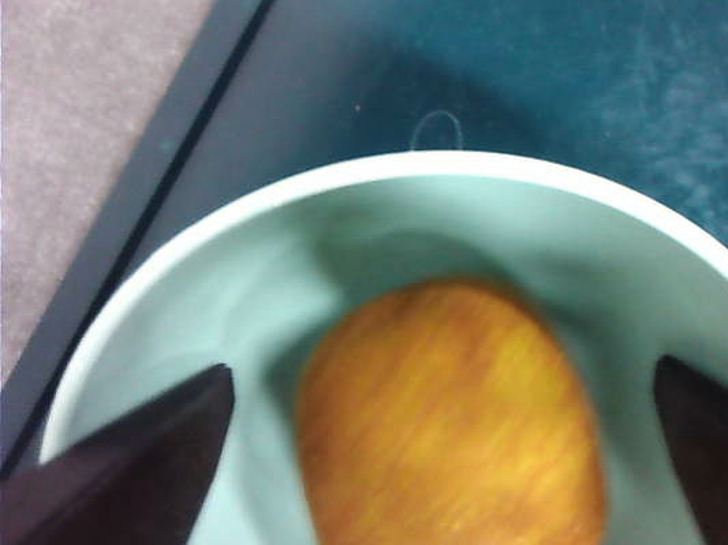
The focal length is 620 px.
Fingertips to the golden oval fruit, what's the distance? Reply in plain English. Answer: The distance from the fingertips to the golden oval fruit is 0.6 inches.
